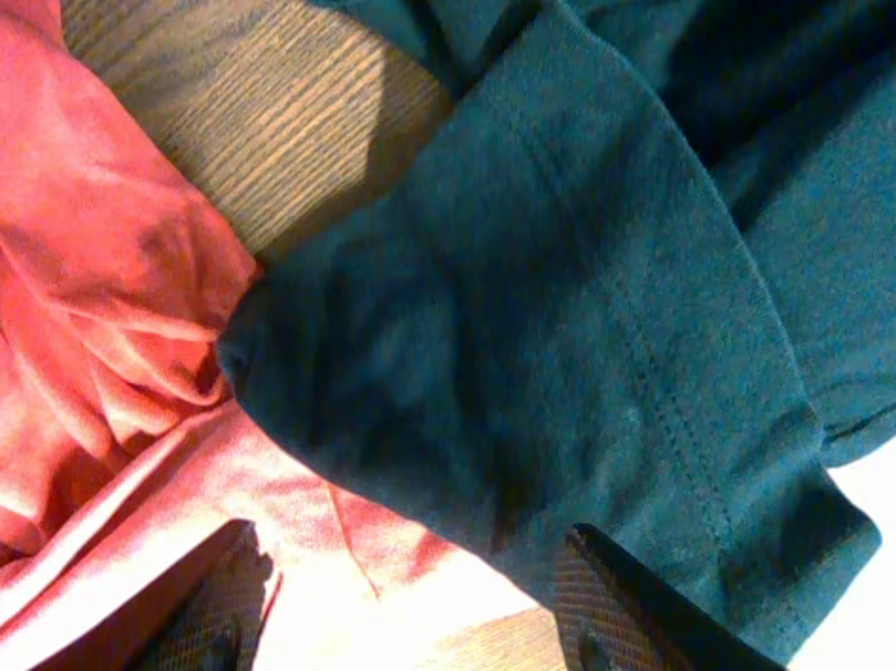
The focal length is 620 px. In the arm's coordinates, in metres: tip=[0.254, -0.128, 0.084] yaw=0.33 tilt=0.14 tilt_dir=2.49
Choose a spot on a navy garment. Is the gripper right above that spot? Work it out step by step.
Navy garment: at (629, 321)
Going straight down, the gripper lands at: (430, 374)
Error right in the picture: about 0.048 m
Error up in the picture: about 0.020 m
Picture right, in the arm's axes = (cos(yaw), sin(yaw)) = (cos(0.33), sin(0.33)) = (0.946, 0.324)
Picture up, in the arm's axes = (-sin(yaw), cos(yaw)) = (-0.324, 0.946)
Move = error right * picture right + error up * picture up = 0.048 * (0.946, 0.324) + 0.020 * (-0.324, 0.946) = (0.039, 0.034) m
Target = tip + move = (0.254, -0.128) + (0.039, 0.034) = (0.293, -0.094) m
Length of the move = sqrt(0.039^2 + 0.034^2) = 0.052 m
Lined up (within 0.02 m)? 0.052 >= 0.02, so no
